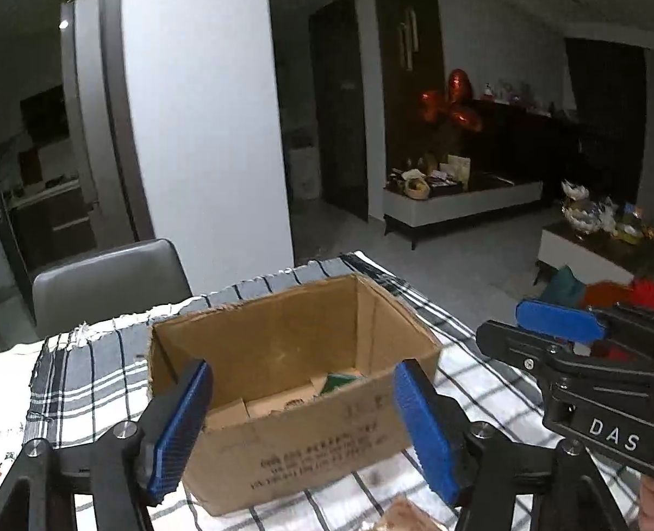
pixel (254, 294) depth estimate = 62.5 cm
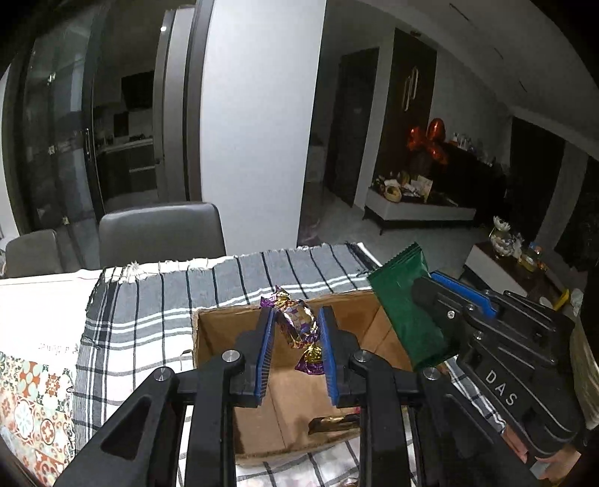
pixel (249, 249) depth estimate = 147.1 cm
